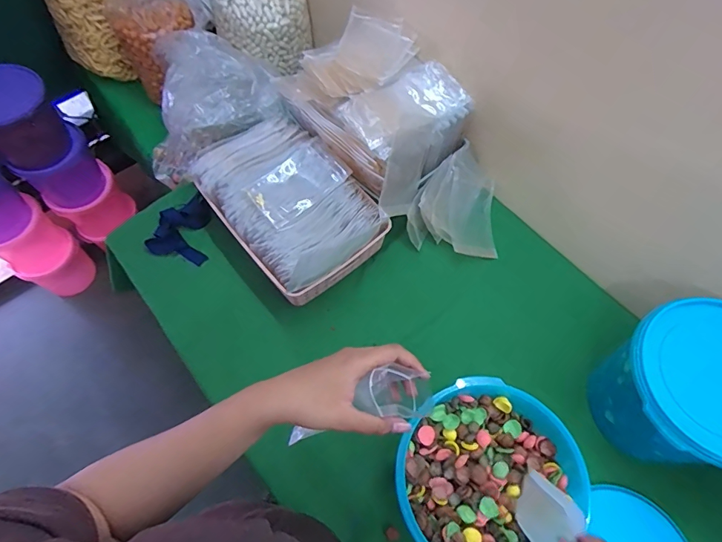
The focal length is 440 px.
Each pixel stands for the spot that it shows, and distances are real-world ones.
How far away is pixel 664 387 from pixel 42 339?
1802mm

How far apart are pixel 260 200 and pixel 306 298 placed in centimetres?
18.6

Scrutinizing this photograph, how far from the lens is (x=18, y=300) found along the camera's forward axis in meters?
1.55

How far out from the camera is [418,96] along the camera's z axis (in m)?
0.75

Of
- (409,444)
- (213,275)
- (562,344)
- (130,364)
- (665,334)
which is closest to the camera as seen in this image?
(409,444)

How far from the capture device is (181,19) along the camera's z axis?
3.427ft

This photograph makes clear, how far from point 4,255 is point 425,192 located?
4.460 ft

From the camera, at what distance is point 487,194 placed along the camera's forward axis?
0.85 m

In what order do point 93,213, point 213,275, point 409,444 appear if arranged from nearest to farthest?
point 409,444
point 213,275
point 93,213

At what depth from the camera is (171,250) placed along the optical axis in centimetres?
82.1

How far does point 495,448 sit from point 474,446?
0.03m

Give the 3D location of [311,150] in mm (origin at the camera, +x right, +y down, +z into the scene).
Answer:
(-91, -221, 799)

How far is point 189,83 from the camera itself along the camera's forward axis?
88.6 centimetres

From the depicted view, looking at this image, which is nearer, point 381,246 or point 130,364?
point 381,246

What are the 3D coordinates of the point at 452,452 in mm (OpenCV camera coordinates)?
(110, 218, 524)

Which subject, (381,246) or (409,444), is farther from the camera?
(381,246)

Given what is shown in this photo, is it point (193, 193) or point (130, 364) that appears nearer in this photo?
point (193, 193)

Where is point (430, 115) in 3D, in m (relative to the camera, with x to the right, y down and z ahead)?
(0.114, -0.257, 0.721)

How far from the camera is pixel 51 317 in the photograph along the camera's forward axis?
60.97 inches

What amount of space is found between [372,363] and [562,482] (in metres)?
0.29

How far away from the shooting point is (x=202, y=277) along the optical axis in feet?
2.64

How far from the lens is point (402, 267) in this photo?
80.3cm

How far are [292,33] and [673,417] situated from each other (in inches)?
40.40
